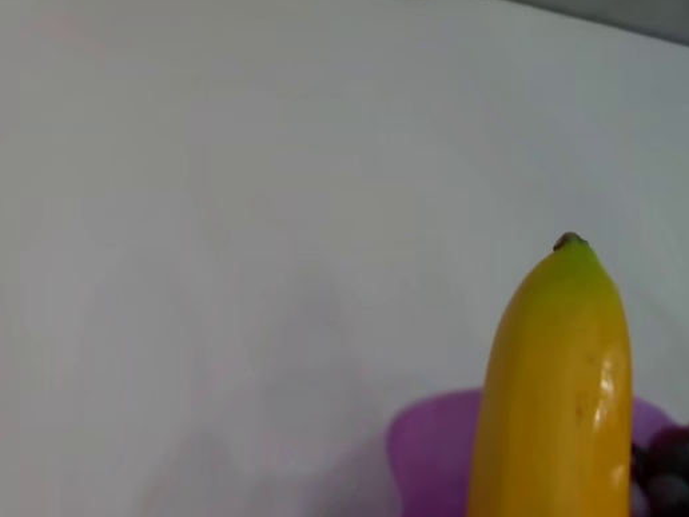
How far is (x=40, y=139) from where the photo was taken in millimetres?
317

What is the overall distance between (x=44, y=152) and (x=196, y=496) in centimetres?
14.4

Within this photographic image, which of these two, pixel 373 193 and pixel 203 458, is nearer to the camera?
pixel 203 458

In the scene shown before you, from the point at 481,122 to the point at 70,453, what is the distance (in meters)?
0.320

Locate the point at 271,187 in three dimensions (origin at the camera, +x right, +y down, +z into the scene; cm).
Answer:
(-3.3, -3.2, 36.5)

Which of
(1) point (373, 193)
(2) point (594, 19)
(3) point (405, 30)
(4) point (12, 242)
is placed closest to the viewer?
(4) point (12, 242)

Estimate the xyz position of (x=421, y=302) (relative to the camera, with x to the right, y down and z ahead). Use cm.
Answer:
(3.5, 2.0, 36.8)

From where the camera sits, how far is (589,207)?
0.489 meters

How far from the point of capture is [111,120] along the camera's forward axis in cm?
34.0

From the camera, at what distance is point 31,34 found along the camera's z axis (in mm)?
347

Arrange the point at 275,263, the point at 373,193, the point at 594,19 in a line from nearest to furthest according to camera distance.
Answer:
1. the point at 275,263
2. the point at 373,193
3. the point at 594,19

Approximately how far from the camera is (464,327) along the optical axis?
372 millimetres

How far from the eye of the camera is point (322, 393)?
311 millimetres

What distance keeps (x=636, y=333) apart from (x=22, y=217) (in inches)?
12.19

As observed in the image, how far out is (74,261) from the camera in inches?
11.53

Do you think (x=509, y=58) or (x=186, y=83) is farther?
(x=509, y=58)

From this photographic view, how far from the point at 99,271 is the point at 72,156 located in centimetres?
5.3

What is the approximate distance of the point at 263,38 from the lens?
427mm

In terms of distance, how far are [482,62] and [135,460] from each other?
36.6 centimetres

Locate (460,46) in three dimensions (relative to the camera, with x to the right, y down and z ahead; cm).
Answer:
(7.5, -13.8, 52.9)

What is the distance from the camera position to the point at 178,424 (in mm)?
275

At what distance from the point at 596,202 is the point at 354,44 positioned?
174 mm

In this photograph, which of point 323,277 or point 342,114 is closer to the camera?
point 323,277
